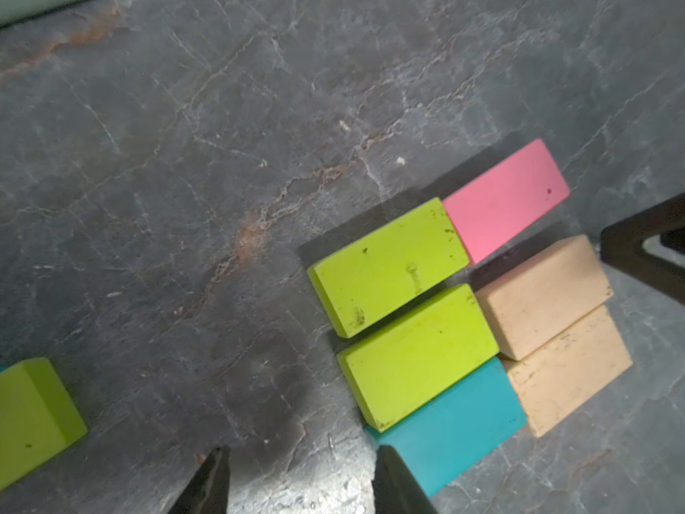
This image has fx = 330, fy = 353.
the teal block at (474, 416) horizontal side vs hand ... right
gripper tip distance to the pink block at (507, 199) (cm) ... 13.3
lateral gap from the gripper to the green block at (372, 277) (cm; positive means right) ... 2.8
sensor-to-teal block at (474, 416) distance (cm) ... 13.1
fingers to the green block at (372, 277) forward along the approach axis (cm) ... 5.3
